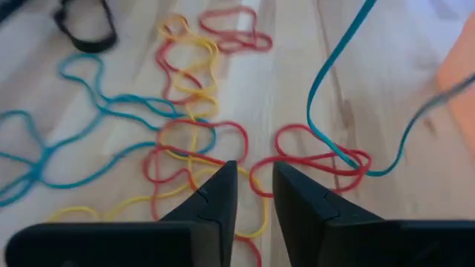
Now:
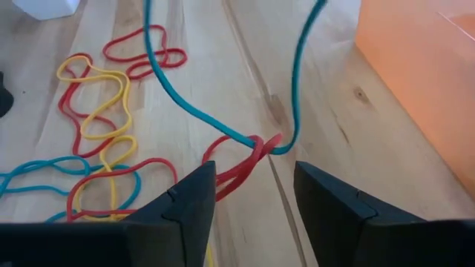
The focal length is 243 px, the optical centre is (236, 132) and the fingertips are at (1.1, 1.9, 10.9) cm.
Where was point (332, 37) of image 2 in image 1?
[414, 63]
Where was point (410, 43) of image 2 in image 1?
out of view
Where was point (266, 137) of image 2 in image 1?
[333, 135]
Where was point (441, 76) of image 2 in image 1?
out of view
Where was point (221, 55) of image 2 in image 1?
[304, 53]
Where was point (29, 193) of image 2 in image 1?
[124, 119]
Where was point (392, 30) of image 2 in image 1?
out of view
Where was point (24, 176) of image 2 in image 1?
[121, 104]
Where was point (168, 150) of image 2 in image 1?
[244, 119]
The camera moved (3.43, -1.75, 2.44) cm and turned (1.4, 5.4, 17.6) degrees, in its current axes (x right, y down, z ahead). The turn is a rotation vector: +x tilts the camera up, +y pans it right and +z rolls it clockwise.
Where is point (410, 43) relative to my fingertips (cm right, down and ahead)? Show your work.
Same point in image 1: out of view, so can't triangulate
Depth ≈ 15.4 cm
Right of the camera ≈ 11.2 cm
Down from the camera ≈ -5.7 cm
Offset = (right, down, depth) − fingertips = (11.2, -5.7, 15.4) − (1.1, 1.9, 10.9) = (10.1, -7.6, 4.5) cm
If I closed now, would that point be between the fingertips? no
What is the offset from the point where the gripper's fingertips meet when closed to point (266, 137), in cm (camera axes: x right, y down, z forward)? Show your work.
Same point in image 1: (333, 135)
Lens distortion: small
Without the rotation = (333, 135) rotated by (-1.4, -5.4, -17.6) degrees = (305, 116)
Shift in x = 305 − 266 = 39 px
Pixels from centre = 305 − 236 = 69 px
Depth = (focal length × move right − pixels from centre × move ahead) ÷ shift = (243 × 3.43 − 69 × 2.44) ÷ 39 = (833.49 − 168.36) ÷ 39 = 665.13 ÷ 39 = 17.1 cm
Right of the camera = (x − centre x) × depth ÷ focal length = (266 − 236) × 17.1 ÷ 243 = 2.1 cm
Down from the camera = (y − centre y) × depth ÷ focal length = (137 − 132) × 17.1 ÷ 243 = 0.4 cm
Offset = (right, down, depth) − fingertips = (2.1, 0.4, 17.1) − (1.1, 1.9, 10.9) = (1.0, -1.5, 6.2) cm
If I closed now, would that point be between the fingertips? no
